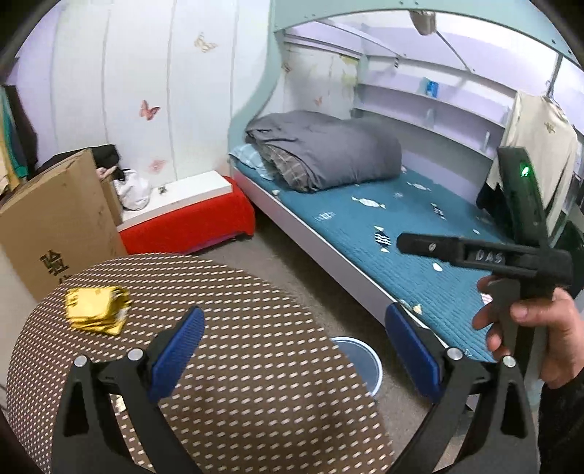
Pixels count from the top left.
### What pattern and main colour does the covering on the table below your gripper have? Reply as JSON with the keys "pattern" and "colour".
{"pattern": "spots", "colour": "brown"}

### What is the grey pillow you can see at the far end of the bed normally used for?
It is normally used for resting the head on while sleeping.

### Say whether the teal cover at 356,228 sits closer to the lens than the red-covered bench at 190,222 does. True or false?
True

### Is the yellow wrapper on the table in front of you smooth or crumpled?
Crumpled.

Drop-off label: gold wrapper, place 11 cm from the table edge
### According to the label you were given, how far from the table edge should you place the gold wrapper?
It should be placed 11 cm from the table edge.

